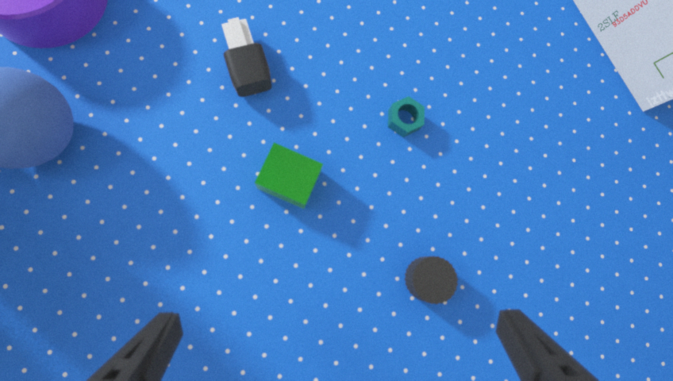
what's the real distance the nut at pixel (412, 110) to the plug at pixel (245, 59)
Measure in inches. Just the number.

3.3

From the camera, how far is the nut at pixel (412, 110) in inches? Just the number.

7.6

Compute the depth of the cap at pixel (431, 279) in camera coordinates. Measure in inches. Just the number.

6.7

